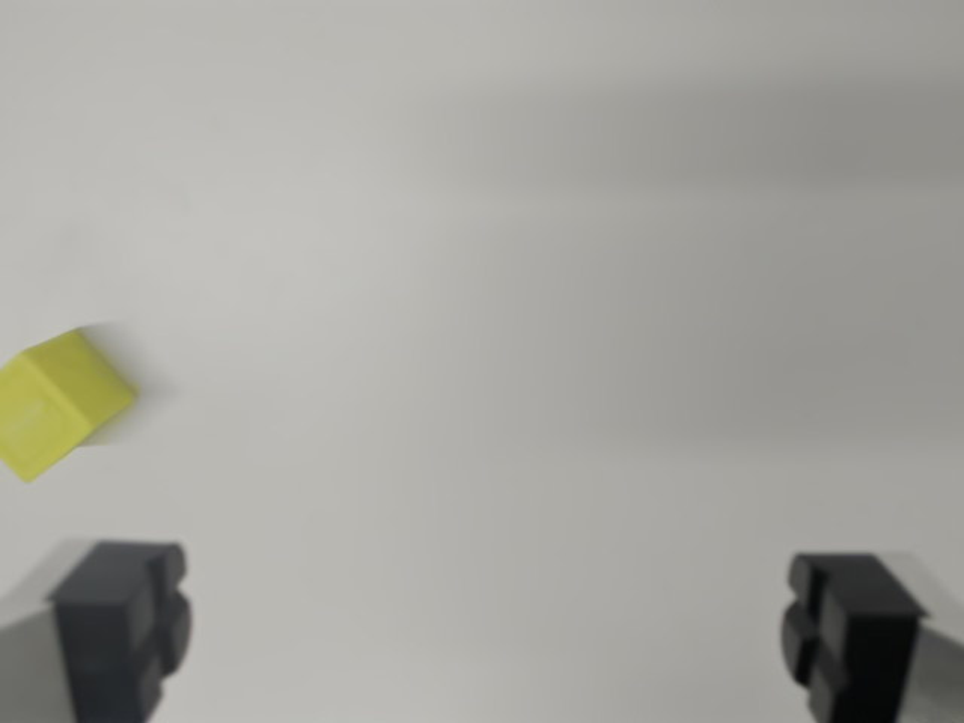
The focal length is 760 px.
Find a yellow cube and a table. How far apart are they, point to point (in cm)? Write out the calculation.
Yellow cube: pixel (57, 401), depth ≈ 40.7 cm
Table: pixel (497, 302), depth ≈ 43.9 cm
Offset across the image ≈ 24.0 cm
Depth offset = 43.9 − 40.7 = 3.2 cm
Distance = √(offset across the image² + depth offset²) = √(24.0² + 3.2²) = 24.2 cm
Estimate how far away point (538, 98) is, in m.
0.41
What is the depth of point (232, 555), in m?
0.48
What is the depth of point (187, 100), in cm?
41.3
